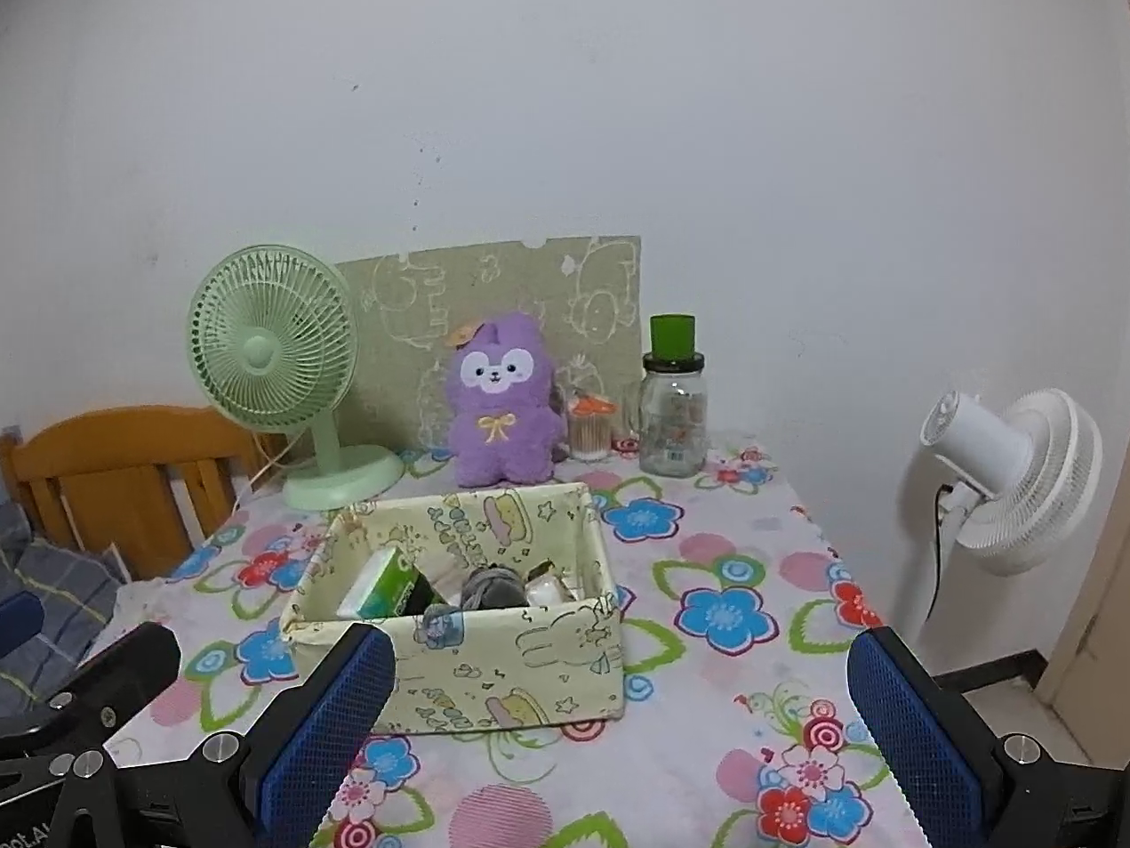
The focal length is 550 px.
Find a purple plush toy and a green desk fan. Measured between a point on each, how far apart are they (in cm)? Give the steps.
Purple plush toy: pixel (508, 428), depth ~ 63.3 cm
Green desk fan: pixel (270, 315), depth ~ 47.2 cm
Offset across the image ~ 26.0 cm
Depth offset = 63.3 - 47.2 = 16.1 cm
Total distance = sqrt(offset across the image**2 + depth offset**2) = sqrt(26.0**2 + 16.1**2) = 30.6 cm
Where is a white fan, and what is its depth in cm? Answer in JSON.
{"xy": [1026, 464], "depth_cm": 60.7}
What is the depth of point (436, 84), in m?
0.570
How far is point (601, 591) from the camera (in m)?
0.300
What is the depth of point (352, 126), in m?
0.580
